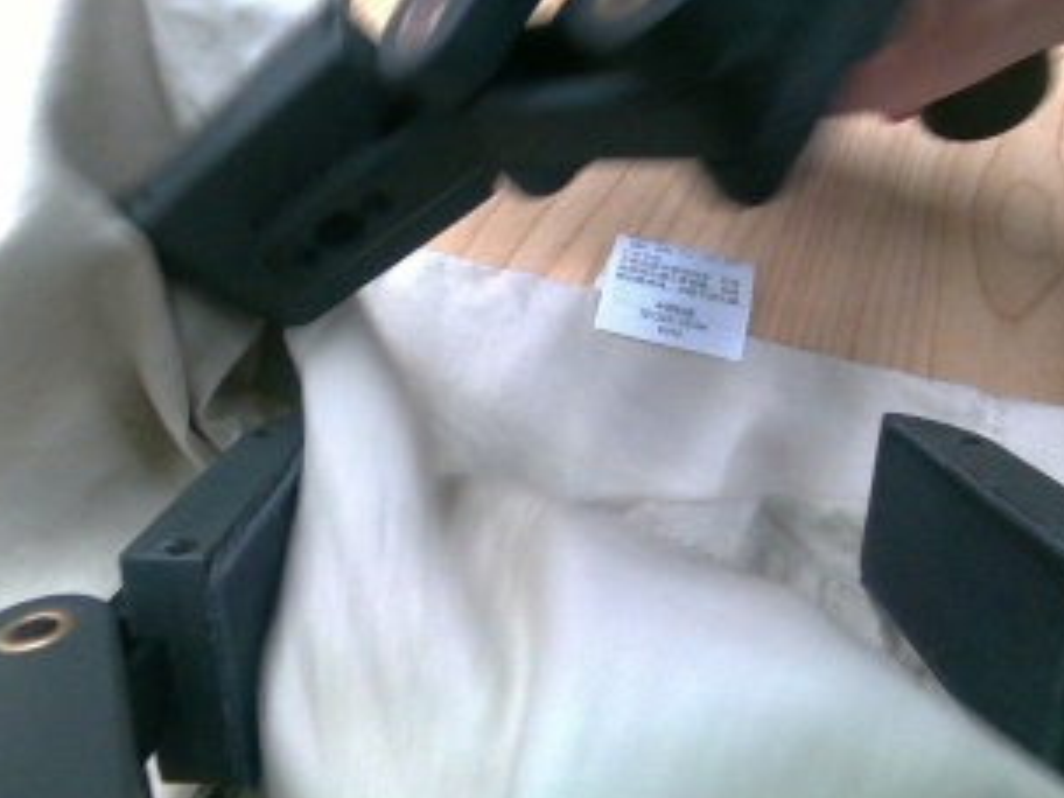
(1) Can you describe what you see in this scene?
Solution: A piece of pale fabric with a small printed tag is bunched up on a wooden surface. Black gripper parts are visible around the cloth, with another dark mechanical part reaching in from the top. Part of what looks like a person's hand or skin shows at the upper right.
(2) Before the grasp: does the white label at column 673, row 292 fit within a 0.01 metres grip aperture? True or false?
Solution: False
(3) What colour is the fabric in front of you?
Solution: Off-white or cream
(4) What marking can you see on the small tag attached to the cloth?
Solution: It has several lines of small dark printed text, too blurry to read.
